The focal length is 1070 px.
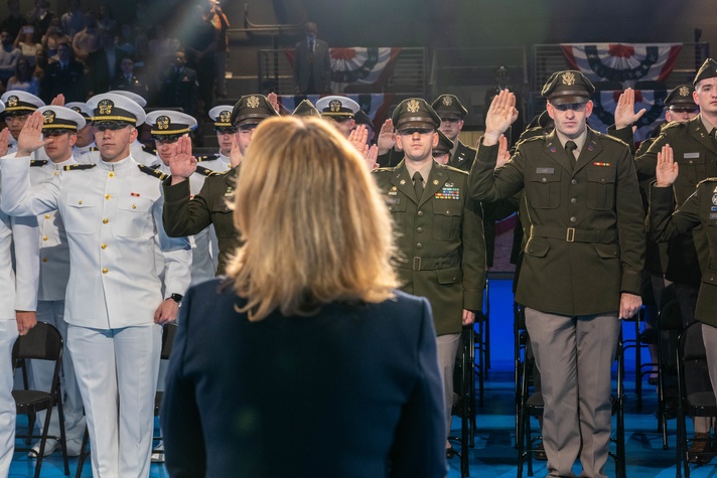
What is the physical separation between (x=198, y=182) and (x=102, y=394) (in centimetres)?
227

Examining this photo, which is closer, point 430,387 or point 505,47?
point 430,387

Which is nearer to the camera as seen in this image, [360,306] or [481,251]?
[360,306]

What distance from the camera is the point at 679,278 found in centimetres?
675

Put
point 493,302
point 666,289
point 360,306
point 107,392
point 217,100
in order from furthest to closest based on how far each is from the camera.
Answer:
point 217,100 > point 493,302 > point 666,289 > point 107,392 > point 360,306

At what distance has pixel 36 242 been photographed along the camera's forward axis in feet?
19.5

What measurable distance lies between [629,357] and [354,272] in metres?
8.53

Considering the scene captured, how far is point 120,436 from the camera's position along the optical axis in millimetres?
5732

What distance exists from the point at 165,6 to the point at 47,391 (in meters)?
14.4

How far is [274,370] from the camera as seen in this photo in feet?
6.42

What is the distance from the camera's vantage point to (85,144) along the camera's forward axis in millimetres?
8477

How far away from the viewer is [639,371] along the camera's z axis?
7.79 meters

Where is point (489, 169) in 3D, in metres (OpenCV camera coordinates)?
(0.68, -0.36, 5.54)

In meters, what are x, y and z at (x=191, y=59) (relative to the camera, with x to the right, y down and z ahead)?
(-2.62, -2.83, 16.93)

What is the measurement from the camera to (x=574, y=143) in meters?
5.64

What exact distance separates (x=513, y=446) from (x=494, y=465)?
45 centimetres

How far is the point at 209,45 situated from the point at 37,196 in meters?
11.3

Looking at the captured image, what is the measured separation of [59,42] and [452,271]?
12.8 m

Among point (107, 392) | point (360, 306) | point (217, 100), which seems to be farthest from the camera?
point (217, 100)

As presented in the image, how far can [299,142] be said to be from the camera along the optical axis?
1961mm

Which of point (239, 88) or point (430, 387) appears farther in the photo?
point (239, 88)

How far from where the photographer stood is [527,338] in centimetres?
629

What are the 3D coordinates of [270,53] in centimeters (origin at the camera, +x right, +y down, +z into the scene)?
(-151, -319, 1843)
